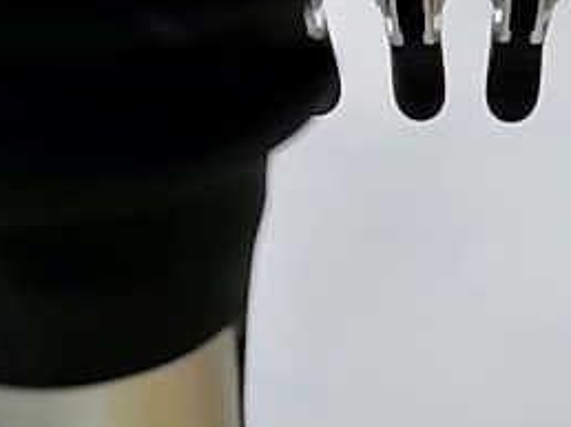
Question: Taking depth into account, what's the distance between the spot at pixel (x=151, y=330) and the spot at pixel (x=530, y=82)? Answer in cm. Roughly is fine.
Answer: 14 centimetres.

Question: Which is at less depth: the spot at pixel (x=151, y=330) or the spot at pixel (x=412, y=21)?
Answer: The spot at pixel (x=151, y=330).

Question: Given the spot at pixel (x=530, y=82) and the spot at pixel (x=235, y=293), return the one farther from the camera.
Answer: The spot at pixel (x=530, y=82).

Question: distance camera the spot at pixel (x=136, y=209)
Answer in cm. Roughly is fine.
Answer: 6 centimetres.

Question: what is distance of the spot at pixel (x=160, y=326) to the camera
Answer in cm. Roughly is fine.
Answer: 6 centimetres.

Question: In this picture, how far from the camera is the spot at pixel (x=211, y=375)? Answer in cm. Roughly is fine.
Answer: 7 centimetres.

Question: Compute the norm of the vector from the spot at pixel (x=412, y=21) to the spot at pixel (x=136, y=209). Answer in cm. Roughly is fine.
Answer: 12 centimetres.

